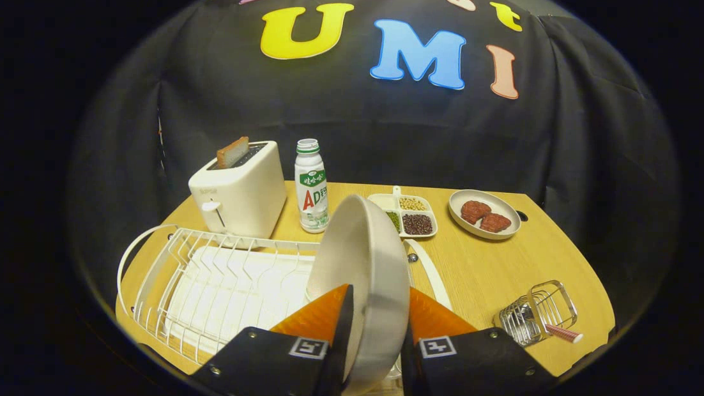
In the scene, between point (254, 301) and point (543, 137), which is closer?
point (254, 301)

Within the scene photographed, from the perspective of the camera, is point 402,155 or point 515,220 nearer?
point 515,220

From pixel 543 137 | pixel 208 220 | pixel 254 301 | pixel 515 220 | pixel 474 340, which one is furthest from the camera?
pixel 543 137

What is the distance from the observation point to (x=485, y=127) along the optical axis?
0.66m

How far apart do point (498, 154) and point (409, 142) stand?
408 millimetres

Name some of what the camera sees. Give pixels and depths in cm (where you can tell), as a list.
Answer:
- plate (362,273)
- basket (536,314)
- dish rack (218,279): 27.2 cm

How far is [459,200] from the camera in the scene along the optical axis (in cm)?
51.2

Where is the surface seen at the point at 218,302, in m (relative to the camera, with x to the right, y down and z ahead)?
(-0.214, 0.178, 0.233)

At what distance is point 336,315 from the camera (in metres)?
0.10

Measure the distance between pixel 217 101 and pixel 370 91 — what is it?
55.6cm

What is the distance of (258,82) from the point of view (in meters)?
0.56

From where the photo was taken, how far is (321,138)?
0.69 meters

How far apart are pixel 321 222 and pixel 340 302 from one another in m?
0.28

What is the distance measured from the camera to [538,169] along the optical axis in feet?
2.27

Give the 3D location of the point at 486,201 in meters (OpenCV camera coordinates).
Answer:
(0.378, 0.009, 0.505)

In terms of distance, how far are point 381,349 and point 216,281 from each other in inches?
12.65

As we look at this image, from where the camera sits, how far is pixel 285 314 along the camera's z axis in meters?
0.23

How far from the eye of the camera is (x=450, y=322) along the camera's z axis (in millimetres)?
77
